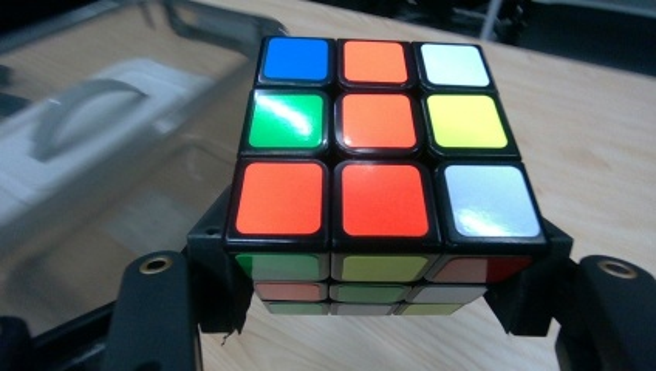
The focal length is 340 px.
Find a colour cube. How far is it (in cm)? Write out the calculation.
Position in the image: (386, 220)
Opposite edges: (234, 176), (526, 176)
Span in pixels = 526 - 234 = 292 px
Real span ≈ 6.1 cm
Distance = focal length · real span / span in pixels = 340 · 6.1 / 292 = 7.1 cm
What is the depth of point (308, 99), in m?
0.08
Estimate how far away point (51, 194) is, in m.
0.29
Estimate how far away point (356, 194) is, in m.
0.07
